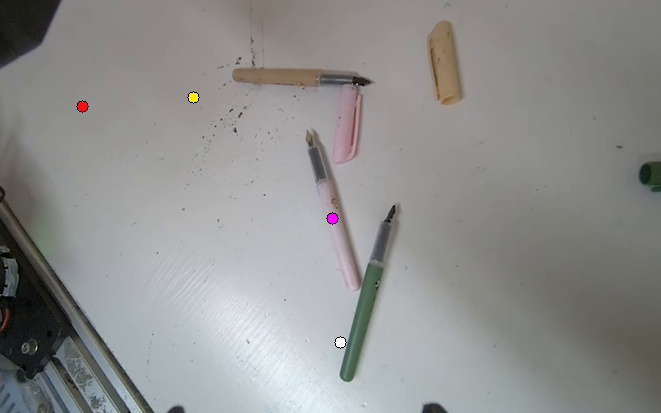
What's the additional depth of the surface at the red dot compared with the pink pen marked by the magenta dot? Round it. 4 inches
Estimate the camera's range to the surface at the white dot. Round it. 10 inches
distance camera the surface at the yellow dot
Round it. 12 inches
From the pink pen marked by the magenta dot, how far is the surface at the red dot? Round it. 12 inches
